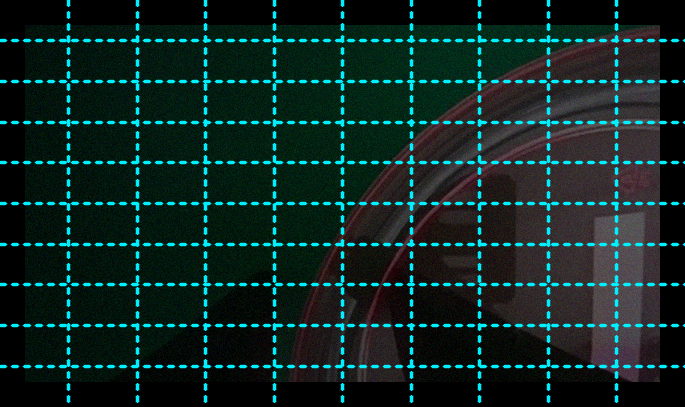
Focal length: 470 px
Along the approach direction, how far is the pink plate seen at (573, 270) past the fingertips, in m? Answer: approx. 0.008 m
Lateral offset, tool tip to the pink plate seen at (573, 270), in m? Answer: 0.061 m to the right
